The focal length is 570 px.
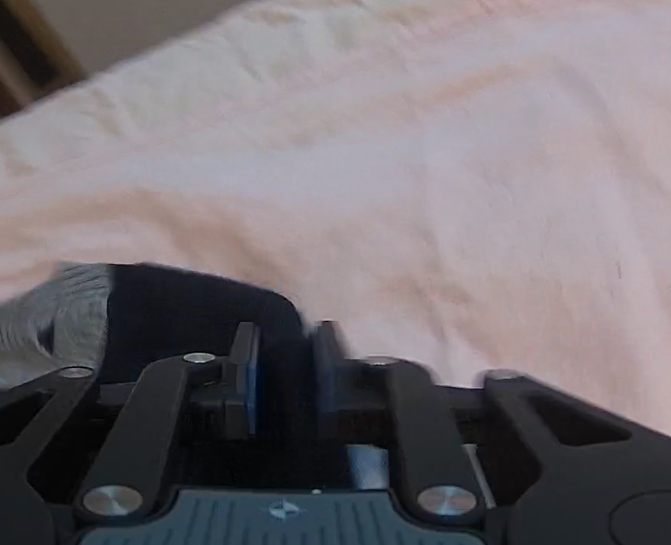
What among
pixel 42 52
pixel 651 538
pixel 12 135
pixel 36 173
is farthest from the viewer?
pixel 42 52

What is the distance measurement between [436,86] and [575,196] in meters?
0.106

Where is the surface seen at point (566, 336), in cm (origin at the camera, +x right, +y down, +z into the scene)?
(7.3, 2.1, 17.0)

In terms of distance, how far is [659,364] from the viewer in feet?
0.490

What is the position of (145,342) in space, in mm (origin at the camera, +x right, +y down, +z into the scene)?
(-60, 23, 174)

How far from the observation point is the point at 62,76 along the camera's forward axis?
1.079 metres

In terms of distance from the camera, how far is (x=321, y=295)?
22.1cm

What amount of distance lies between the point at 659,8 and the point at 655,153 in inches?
4.25

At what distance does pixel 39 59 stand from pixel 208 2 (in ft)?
1.334

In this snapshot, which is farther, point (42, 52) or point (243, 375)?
point (42, 52)

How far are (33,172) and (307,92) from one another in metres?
0.245

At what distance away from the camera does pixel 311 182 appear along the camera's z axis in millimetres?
264

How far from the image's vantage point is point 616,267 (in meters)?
0.175

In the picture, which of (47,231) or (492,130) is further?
(47,231)

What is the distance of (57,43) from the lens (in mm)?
1059

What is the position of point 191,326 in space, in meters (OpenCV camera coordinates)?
(-0.044, 0.017, 0.173)

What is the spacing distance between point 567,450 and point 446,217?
0.156m

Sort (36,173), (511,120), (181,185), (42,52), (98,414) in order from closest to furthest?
(98,414) < (511,120) < (181,185) < (36,173) < (42,52)

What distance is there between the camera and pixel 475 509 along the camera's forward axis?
6.1 centimetres

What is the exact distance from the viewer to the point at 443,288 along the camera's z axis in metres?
0.200

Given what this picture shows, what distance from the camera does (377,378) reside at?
10.2 cm

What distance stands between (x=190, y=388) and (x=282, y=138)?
0.219 meters

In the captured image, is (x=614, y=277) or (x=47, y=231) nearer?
(x=614, y=277)
